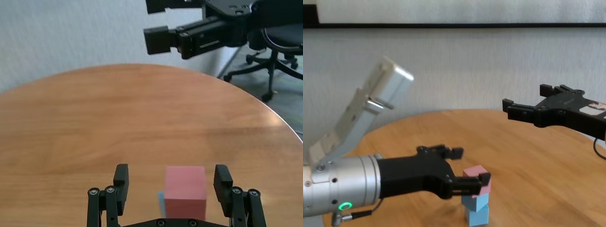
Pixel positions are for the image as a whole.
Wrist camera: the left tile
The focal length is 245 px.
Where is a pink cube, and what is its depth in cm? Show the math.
Location: (185, 190)
Edge pixels: (163, 193), (206, 193)
Apparent size = 206 − 163 = 43 px
Actual size ≈ 3.0 cm
Depth = focal length × actual size / apparent size = 245 × 3.0 / 43 = 17.1 cm
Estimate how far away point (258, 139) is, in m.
0.332
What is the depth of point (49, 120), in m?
0.407
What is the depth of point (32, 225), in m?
0.258
